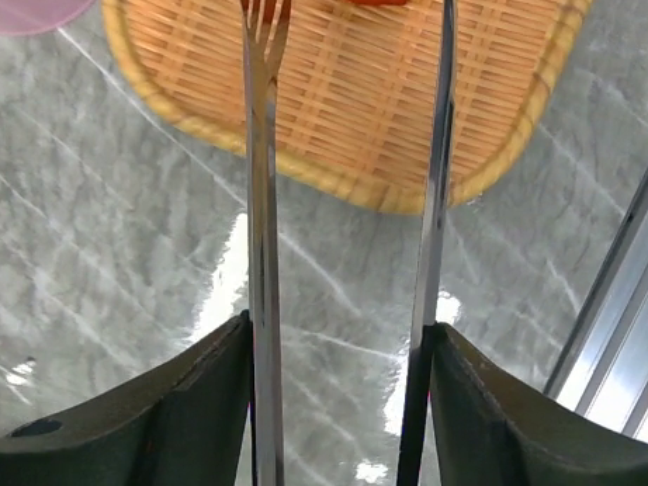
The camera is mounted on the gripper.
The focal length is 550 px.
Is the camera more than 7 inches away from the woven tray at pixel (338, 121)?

Yes

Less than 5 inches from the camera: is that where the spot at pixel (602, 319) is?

No

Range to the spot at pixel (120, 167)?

11.0 inches

